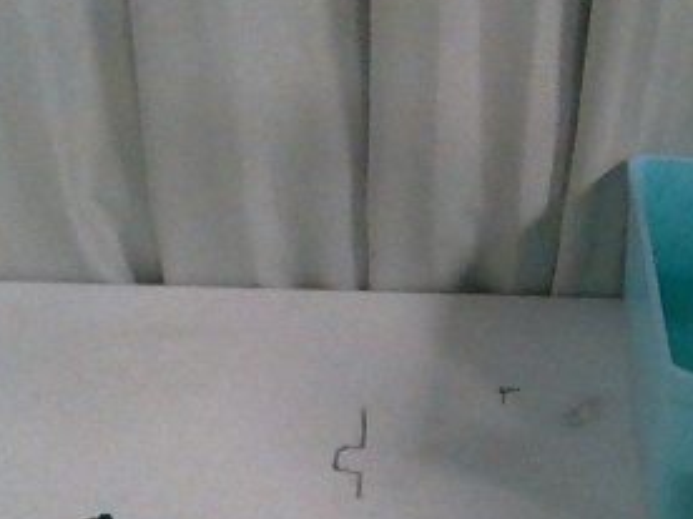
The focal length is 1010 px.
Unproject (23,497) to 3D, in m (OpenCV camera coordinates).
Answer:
(-0.158, 0.117, 0.496)

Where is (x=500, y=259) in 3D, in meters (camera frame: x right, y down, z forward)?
(0.099, 0.000, 0.641)

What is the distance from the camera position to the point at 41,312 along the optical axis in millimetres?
647

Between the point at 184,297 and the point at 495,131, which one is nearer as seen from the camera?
the point at 495,131

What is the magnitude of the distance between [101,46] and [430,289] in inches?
9.80

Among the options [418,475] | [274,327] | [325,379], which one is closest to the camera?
[418,475]

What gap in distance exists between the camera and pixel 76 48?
0.589 metres

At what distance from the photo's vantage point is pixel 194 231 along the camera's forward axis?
643mm

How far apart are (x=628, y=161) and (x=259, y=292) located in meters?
0.249

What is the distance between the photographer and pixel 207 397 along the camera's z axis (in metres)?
0.561

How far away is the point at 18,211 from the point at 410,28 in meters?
0.272

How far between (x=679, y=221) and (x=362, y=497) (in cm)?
26.3

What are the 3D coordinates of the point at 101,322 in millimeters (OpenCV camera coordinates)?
(-151, 39, 633)

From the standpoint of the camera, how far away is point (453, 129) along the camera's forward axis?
0.585m

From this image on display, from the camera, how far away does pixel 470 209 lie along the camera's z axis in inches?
24.43

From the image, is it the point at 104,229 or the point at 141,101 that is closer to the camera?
the point at 141,101

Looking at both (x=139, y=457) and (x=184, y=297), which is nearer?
(x=139, y=457)

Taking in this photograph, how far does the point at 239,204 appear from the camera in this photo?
63.0cm

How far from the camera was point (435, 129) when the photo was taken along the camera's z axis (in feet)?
1.916

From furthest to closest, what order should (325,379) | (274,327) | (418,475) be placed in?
(274,327) → (325,379) → (418,475)

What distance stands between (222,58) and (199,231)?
0.118 meters

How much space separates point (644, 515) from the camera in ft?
1.539

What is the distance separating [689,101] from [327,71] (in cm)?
20.7
